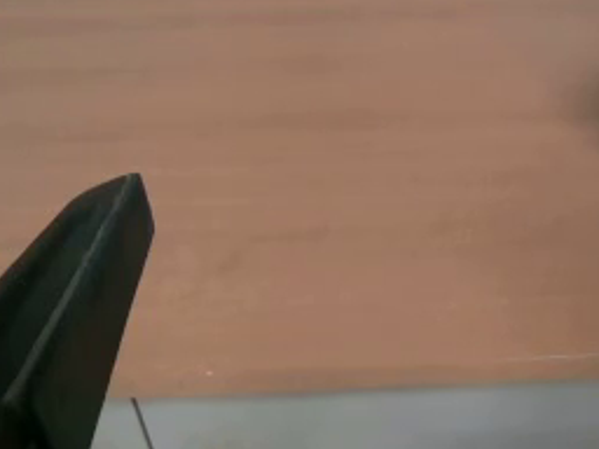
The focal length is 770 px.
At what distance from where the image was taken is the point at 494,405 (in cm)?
40.2

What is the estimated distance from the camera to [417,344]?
399mm

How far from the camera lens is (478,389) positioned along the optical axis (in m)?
0.389

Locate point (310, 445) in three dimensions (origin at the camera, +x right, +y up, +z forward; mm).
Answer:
(6, -124, 426)

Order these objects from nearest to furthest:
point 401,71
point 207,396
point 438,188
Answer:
1. point 207,396
2. point 438,188
3. point 401,71

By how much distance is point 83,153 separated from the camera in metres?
0.573

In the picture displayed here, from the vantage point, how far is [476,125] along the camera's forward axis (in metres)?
0.569

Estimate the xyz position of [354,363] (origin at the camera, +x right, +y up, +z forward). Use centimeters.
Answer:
(2.9, -7.2, 39.2)

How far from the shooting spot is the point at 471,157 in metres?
0.532

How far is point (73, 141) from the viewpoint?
1.934 ft

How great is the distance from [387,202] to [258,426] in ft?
0.559

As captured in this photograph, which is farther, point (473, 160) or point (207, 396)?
point (473, 160)

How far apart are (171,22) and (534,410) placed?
1.719ft

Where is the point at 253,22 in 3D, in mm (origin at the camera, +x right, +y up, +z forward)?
(-43, 194, 745)

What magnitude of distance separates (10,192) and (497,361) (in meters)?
0.349

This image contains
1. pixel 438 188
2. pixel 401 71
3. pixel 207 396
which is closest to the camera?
pixel 207 396

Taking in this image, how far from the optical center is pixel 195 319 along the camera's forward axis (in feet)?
1.404

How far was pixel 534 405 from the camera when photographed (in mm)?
403

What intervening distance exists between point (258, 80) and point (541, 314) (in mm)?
337

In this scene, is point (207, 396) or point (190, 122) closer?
point (207, 396)

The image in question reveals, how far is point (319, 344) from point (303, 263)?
0.067 m

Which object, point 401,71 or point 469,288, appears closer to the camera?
point 469,288
